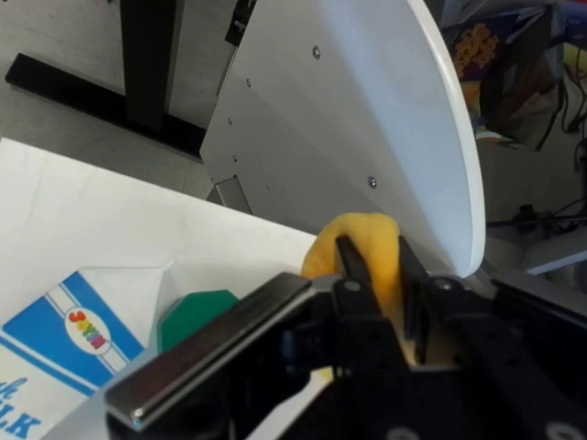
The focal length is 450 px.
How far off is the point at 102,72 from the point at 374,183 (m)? Roughly 0.925 meters.
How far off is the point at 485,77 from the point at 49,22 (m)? Roughly 1.039 meters.
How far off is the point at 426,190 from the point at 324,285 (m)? Roughly 0.160 meters.
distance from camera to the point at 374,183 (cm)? Roughly 32.0 centimeters.
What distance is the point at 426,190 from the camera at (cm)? Roughly 27.4 centimeters.
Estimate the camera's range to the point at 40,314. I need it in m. Roughly 0.162 meters.
